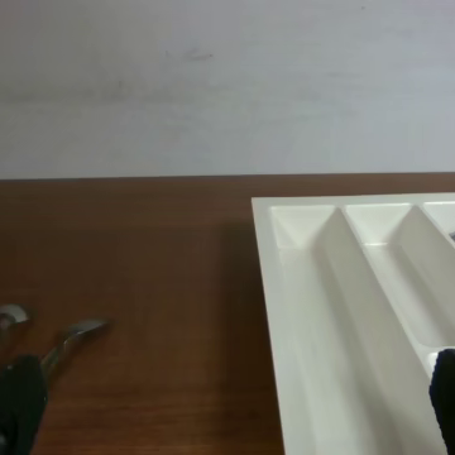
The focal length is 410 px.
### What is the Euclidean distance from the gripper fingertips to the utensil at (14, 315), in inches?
12.8 inches

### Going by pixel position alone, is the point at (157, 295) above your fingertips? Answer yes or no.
yes

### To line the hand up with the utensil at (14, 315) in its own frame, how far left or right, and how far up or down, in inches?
left 7.7 inches / down 5.9 inches

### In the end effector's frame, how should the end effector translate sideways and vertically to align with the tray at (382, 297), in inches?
right 4.2 inches / down 4.4 inches

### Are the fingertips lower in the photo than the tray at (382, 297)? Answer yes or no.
yes

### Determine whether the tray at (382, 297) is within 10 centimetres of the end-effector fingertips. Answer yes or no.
no

